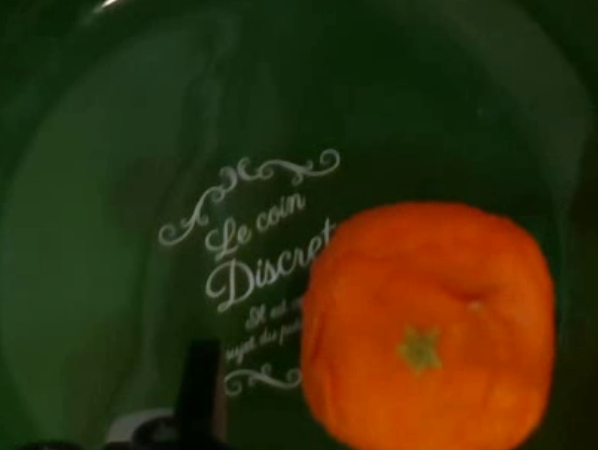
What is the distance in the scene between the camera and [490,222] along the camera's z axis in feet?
0.668

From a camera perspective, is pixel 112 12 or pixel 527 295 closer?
pixel 527 295

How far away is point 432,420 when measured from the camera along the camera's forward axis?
0.193m

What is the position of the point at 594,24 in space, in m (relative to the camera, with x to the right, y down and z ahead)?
(0.070, -0.048, 0.218)

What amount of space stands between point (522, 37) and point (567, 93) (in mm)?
18

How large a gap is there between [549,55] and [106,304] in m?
0.134

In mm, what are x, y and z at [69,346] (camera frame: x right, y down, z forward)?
(-64, 34, 248)

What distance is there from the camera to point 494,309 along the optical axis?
194 mm

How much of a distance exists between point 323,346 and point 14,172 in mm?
105

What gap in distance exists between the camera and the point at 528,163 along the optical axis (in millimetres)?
235

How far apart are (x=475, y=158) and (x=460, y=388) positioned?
6.9 centimetres

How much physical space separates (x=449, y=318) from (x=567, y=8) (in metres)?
0.084

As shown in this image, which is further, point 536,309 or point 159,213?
point 159,213

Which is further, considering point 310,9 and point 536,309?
point 310,9

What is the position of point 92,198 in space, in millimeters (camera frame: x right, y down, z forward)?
(-57, -7, 248)

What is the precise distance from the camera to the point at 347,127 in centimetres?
24.1

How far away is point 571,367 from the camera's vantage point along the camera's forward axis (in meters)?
0.231

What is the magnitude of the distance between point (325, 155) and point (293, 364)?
5.6 centimetres

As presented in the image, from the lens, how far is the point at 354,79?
24.1 cm

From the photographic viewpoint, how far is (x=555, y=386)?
0.764 ft

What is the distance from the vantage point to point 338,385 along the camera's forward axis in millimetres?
199
